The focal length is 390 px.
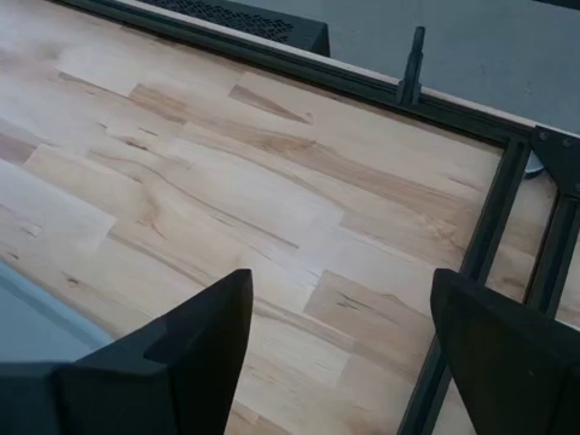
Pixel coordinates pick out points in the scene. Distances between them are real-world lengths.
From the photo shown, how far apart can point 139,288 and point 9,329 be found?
12.8cm

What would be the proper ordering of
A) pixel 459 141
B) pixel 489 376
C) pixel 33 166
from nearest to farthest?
1. pixel 489 376
2. pixel 459 141
3. pixel 33 166

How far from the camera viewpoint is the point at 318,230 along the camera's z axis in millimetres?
370

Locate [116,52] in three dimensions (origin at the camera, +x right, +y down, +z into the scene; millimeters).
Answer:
(-223, -213, 511)

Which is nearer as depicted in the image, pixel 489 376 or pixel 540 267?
pixel 489 376

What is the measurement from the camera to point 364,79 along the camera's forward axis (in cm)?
42.0

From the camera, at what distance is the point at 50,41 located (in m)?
0.538

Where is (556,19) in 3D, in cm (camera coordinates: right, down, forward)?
(105.0, -77.8, 148.0)

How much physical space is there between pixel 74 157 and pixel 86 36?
0.195 metres

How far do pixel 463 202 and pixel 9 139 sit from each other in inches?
20.33

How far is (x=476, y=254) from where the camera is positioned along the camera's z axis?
0.330m

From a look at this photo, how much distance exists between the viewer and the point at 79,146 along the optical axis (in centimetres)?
45.5

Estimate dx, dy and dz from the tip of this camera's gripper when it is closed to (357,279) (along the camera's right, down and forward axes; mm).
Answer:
(45, 36, 237)

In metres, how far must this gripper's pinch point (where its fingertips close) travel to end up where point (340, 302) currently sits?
0.240

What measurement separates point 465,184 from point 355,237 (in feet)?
0.389

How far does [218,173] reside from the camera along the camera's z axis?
0.413m

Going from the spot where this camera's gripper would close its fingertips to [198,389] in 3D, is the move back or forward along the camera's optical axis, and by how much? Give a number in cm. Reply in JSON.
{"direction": "back", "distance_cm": 3.7}

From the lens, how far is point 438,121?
39.0cm

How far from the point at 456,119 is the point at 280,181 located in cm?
18.7

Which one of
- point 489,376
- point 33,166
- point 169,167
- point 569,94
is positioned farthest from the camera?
point 569,94

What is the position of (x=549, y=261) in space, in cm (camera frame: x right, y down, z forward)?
(21.6, 3.7, 31.4)

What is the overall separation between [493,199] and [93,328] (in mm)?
373

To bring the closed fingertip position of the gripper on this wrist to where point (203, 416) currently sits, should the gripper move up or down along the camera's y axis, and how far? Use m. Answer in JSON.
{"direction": "down", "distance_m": 0.019}

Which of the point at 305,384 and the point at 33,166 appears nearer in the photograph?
the point at 305,384

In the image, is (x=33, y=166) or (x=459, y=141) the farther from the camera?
(x=33, y=166)

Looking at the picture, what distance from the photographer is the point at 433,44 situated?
1.521 metres

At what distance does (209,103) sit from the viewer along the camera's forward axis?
454mm
